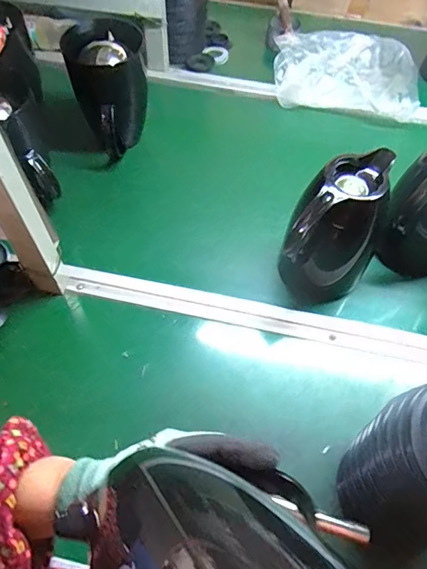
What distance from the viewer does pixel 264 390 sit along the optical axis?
579 mm

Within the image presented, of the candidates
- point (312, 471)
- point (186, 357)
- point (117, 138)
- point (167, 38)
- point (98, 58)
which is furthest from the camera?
point (167, 38)

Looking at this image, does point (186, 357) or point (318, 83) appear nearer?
point (186, 357)

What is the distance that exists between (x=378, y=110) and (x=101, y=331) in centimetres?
69.4

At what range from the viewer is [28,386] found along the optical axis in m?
0.57

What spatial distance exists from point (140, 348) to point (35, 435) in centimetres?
22.7

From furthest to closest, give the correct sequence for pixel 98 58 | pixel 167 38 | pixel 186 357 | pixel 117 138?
pixel 167 38 > pixel 117 138 > pixel 98 58 > pixel 186 357

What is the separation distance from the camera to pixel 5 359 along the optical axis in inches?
23.17

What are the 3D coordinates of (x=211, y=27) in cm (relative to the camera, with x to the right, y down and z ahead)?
(-0.6, -62.1, 103.8)

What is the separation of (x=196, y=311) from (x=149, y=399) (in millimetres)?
147

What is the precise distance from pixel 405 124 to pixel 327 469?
2.231ft

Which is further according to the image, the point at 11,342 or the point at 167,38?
the point at 167,38

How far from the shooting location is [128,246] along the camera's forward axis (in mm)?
699

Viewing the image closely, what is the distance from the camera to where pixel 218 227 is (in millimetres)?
744

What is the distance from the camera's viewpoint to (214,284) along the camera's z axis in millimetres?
676

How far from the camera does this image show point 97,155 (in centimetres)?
78.3

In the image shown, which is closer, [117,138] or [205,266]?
[205,266]

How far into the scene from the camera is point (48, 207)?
2.323 ft

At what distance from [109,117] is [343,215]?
0.42 meters

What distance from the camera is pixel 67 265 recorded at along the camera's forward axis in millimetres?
656

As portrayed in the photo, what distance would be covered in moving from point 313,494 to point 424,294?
35.7cm

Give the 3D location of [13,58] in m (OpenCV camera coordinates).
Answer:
(-0.318, -0.360, 0.681)

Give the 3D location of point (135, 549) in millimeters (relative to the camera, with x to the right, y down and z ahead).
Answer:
(-58, 198, 317)
